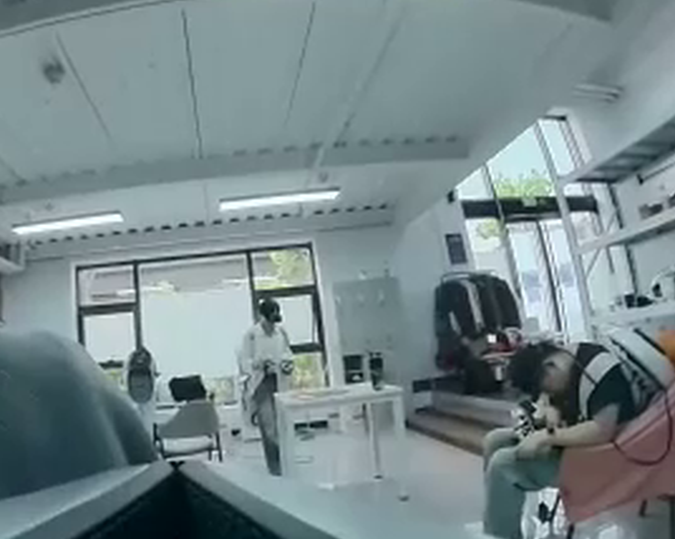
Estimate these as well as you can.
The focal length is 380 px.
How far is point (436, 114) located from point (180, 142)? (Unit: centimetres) ~222.9 centimetres
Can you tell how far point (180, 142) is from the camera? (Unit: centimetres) ~289.8 centimetres
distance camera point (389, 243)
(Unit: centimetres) ~507.7 centimetres
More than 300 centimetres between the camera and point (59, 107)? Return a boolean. false
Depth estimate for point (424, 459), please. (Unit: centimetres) ~318.2 centimetres
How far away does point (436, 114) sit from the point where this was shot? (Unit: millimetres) ~3401 millimetres
